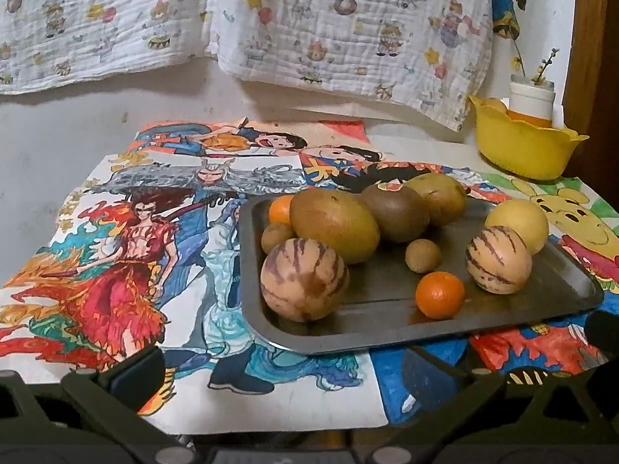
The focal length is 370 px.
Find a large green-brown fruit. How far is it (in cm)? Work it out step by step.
Pixel: (333, 218)
Edge pixels: (294, 197), (378, 244)
Span in pixels = √((378 − 294)² + (244 − 197)²) = 96 px
Actual span ≈ 7.1 cm
Distance = focal length × actual span / span in pixels = 370 × 7.1 / 96 = 27.4 cm
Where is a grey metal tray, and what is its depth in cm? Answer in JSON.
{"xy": [378, 313], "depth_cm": 23.8}
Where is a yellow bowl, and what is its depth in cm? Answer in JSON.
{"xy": [528, 151], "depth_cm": 45.8}
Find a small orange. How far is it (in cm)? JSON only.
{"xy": [439, 292], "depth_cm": 21.8}
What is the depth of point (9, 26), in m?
0.41
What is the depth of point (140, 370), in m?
0.11
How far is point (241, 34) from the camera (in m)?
0.44
